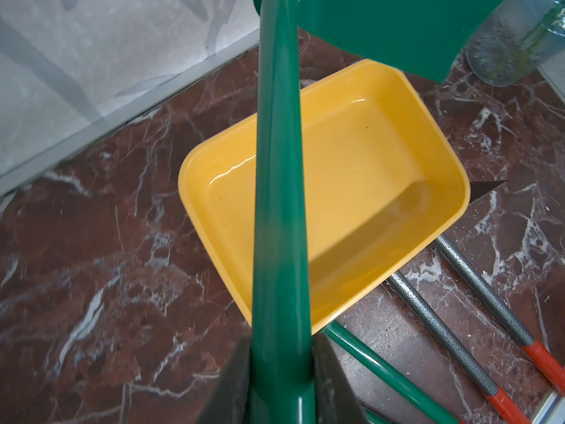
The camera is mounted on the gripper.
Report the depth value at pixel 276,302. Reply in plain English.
Close to 8.4 centimetres.
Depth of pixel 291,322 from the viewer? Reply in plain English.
The depth is 8.2 centimetres.
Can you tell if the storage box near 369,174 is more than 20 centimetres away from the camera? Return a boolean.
true
